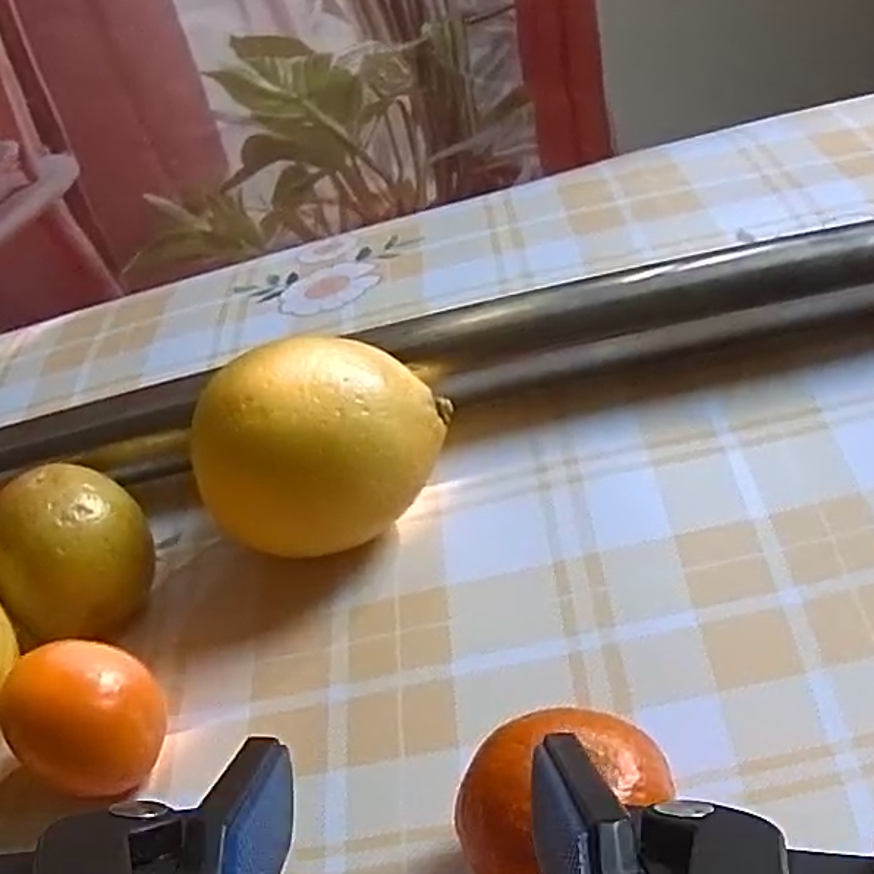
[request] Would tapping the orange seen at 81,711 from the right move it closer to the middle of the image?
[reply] No.
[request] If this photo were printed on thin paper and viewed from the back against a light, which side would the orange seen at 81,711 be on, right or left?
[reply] Right.
